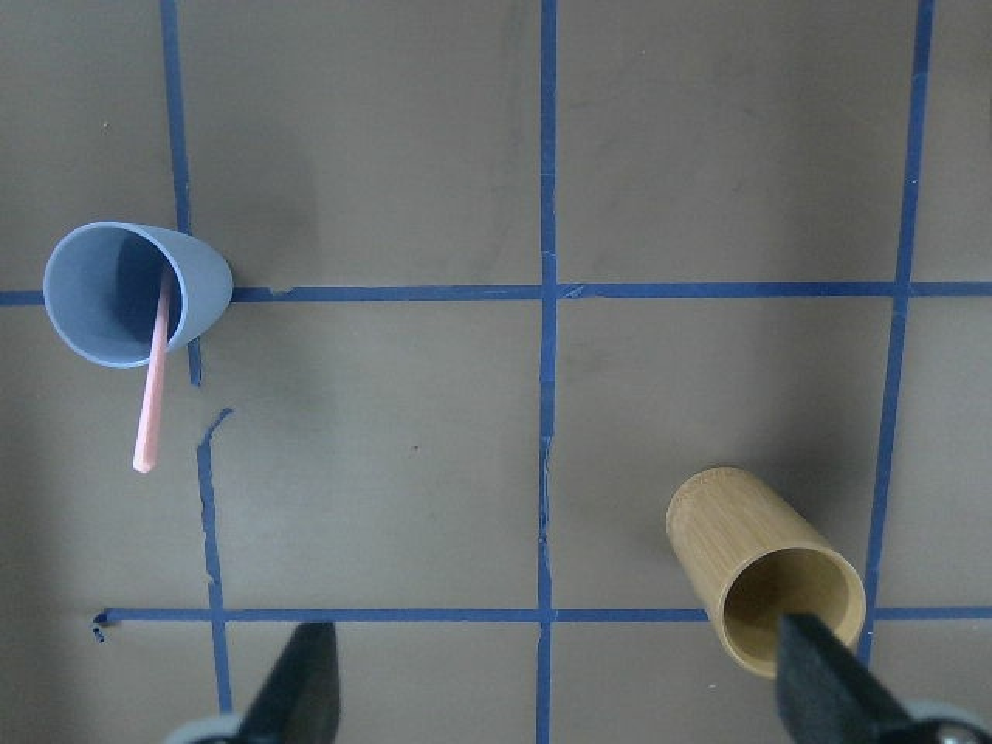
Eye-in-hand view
Given the gripper's current pointing direction, how far ahead of the fingertips is the bamboo cup?
A) 13.4 centimetres B) 7.8 centimetres C) 23.1 centimetres
Answer: C) 23.1 centimetres
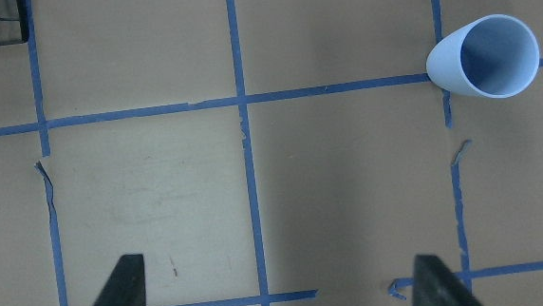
Given the gripper's current pointing direction, how far ahead of the fingertips is the cup at 489,58?
A) 67.1 centimetres B) 33.9 centimetres C) 263.0 centimetres D) 132.9 centimetres
Answer: B) 33.9 centimetres
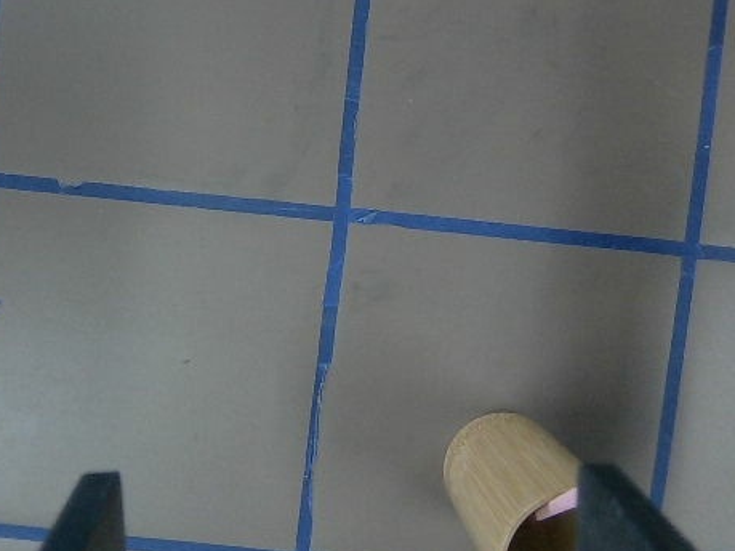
Given the gripper's current pointing direction, how far ahead of the fingertips is the bamboo cup?
A) 3.5 centimetres B) 13.3 centimetres C) 6.8 centimetres D) 25.8 centimetres
Answer: D) 25.8 centimetres
